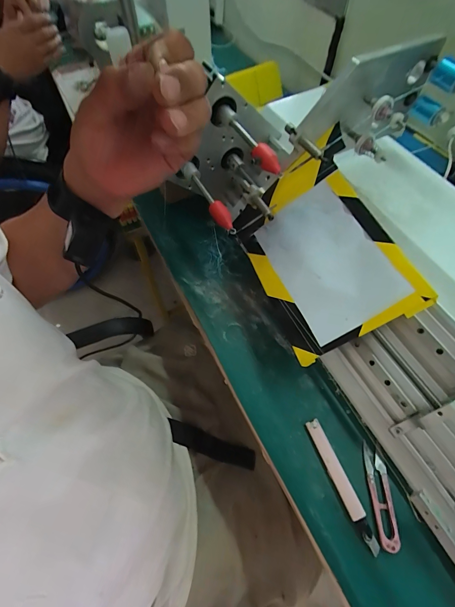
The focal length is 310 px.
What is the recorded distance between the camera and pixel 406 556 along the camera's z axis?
0.311 meters

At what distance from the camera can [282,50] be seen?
0.855 m

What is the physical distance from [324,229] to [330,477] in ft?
0.927

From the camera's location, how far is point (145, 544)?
0.322 metres

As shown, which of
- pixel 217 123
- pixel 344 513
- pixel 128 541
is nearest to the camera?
pixel 128 541

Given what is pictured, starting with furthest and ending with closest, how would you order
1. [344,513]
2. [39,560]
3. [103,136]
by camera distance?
1. [344,513]
2. [103,136]
3. [39,560]

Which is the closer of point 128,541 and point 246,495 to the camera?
point 128,541

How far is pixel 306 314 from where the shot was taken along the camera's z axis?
348 mm

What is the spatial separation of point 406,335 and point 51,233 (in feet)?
1.374

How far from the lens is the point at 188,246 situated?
515 mm

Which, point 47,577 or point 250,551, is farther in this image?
point 250,551

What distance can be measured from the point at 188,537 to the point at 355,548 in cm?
22.5

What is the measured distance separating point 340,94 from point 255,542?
59.0 cm

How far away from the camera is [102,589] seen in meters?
0.252

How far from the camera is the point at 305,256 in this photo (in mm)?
363

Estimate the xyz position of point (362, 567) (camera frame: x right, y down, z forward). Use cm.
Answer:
(13.5, 26.4, 31.0)

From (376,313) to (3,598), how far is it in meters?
0.344

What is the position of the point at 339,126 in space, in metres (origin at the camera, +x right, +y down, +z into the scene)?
(0.125, -0.197, 0.341)

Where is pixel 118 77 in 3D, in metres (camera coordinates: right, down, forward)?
(-0.072, -0.149, 0.202)

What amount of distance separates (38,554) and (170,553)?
267 mm

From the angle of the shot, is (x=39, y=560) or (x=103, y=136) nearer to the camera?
(x=39, y=560)

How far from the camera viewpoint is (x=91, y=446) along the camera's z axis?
266 mm

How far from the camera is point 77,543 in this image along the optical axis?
0.224 metres
